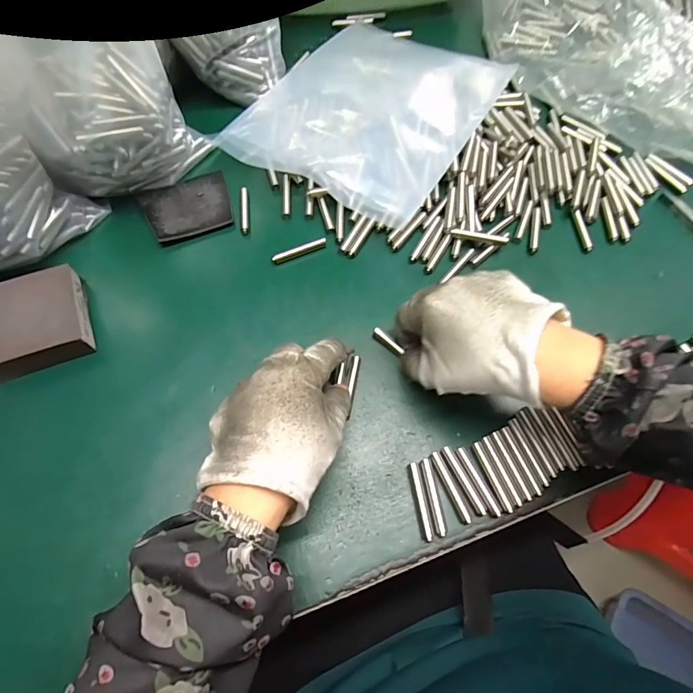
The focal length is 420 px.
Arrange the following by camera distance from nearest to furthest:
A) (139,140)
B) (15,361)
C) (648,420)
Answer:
(648,420)
(15,361)
(139,140)

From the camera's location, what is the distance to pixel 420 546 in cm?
26.9

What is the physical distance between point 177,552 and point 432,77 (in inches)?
19.25

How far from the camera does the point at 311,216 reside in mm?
384

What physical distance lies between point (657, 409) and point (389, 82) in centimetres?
39.9

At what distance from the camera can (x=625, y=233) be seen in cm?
38.1

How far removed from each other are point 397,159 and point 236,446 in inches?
12.00

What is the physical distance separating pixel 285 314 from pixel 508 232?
0.687ft

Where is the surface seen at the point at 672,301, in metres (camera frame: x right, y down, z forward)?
(0.276, -0.038, 0.357)

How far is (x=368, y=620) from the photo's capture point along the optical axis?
475 millimetres

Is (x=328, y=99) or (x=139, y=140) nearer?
(x=139, y=140)

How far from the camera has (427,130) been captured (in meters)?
0.408

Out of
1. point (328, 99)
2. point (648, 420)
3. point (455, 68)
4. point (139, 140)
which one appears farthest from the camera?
point (455, 68)

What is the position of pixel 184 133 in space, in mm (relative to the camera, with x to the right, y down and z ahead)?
(-148, -195, 387)

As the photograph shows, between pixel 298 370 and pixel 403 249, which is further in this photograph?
pixel 403 249

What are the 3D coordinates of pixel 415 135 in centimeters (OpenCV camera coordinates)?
(6.7, -20.3, 40.6)

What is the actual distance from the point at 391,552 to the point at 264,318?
193 millimetres

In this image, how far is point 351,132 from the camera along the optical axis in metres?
0.402

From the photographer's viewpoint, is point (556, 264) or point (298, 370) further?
point (556, 264)

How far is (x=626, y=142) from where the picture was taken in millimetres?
429

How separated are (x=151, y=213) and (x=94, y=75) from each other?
106mm

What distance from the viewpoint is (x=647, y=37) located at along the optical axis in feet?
1.269

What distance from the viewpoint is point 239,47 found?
40.0cm
